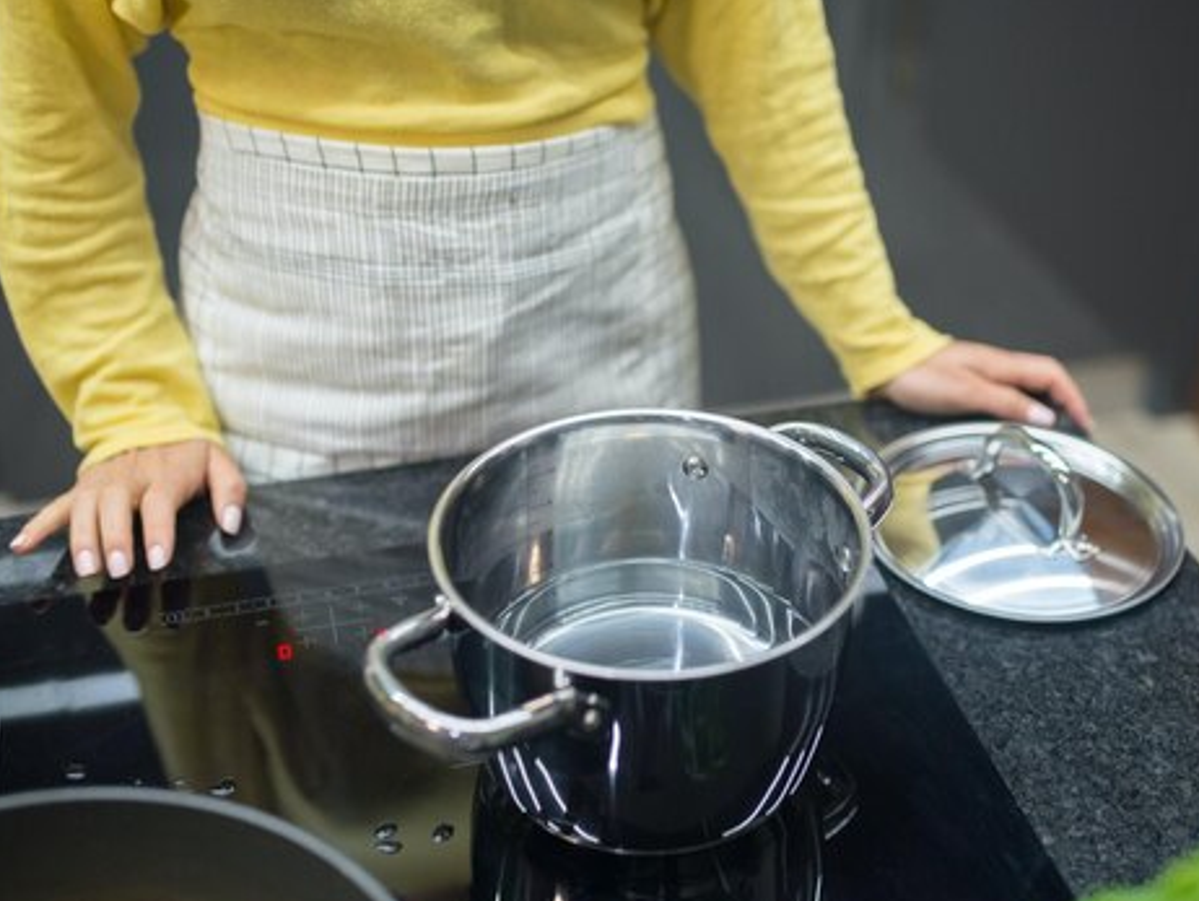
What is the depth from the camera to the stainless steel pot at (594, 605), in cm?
58.9
